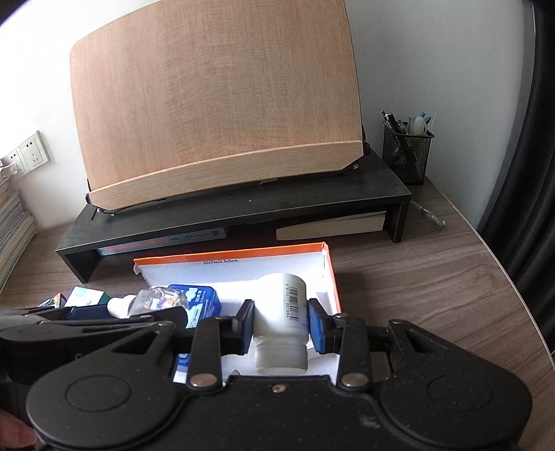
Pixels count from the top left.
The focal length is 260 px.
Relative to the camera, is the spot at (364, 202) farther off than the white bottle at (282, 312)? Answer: yes
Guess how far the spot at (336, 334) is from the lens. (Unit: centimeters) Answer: 9.5 centimeters
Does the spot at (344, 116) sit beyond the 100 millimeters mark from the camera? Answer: yes
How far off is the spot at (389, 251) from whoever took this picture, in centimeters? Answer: 30.8 centimeters
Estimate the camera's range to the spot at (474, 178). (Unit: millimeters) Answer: 500 millimeters
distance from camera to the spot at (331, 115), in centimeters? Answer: 28.0 centimeters
